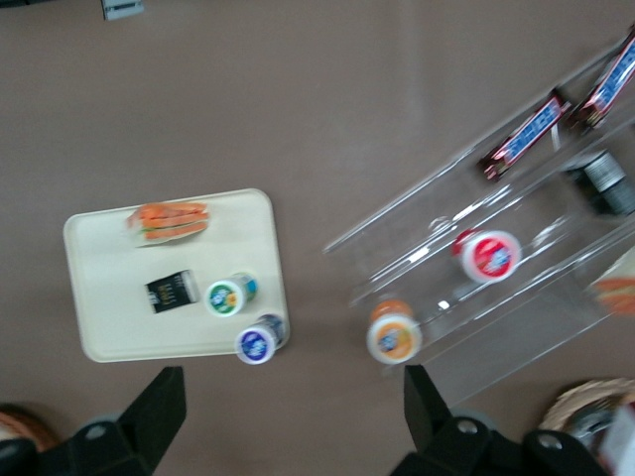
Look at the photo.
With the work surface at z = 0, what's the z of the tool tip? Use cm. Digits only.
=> 45.2
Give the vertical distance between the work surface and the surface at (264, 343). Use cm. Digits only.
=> 8.3
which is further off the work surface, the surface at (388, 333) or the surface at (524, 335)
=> surface at (388, 333)
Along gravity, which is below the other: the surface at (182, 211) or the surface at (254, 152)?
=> surface at (254, 152)
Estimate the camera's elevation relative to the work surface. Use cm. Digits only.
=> 59.9
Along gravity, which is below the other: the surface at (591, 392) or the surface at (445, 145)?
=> surface at (445, 145)
